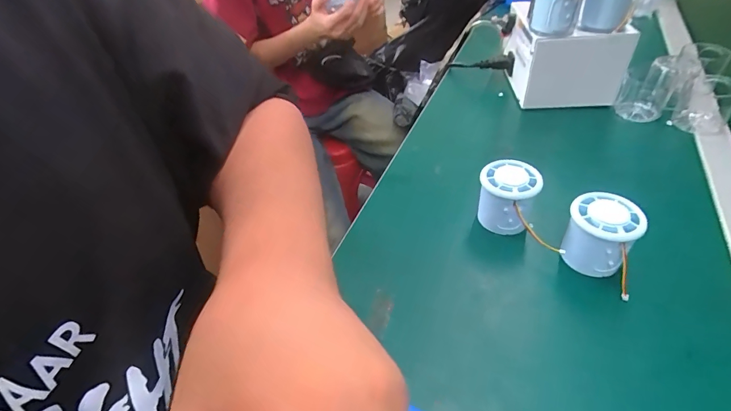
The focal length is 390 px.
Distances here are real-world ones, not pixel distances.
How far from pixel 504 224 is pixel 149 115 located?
12.67 inches

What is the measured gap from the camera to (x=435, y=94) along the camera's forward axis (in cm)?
64.2

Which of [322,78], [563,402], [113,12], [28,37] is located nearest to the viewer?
[28,37]

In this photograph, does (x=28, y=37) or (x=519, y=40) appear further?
(x=519, y=40)

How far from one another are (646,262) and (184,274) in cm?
40.2

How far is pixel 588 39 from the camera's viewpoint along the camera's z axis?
516mm

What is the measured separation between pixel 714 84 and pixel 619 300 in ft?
1.310

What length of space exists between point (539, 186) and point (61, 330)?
37.1 cm

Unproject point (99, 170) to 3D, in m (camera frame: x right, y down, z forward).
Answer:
(-0.134, -0.018, 0.199)

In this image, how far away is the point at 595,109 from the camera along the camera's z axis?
0.569 meters

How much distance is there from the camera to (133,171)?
21.4cm

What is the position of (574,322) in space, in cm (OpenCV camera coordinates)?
(17.4, 9.7, 32.6)

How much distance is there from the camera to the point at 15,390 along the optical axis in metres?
0.173

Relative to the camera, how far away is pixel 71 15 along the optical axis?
0.183 metres

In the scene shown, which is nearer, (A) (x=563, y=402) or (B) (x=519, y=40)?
(A) (x=563, y=402)

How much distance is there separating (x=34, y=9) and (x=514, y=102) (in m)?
0.577

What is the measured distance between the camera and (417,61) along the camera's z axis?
113.2 cm

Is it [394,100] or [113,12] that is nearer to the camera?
[113,12]

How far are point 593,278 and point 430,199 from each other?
0.184 metres

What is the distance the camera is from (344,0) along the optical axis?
66.5cm

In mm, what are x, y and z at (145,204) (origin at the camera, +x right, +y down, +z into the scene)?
(-123, -1, 222)

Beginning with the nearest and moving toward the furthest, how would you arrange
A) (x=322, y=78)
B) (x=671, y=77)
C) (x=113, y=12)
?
(x=113, y=12) → (x=671, y=77) → (x=322, y=78)

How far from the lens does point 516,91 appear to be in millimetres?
638
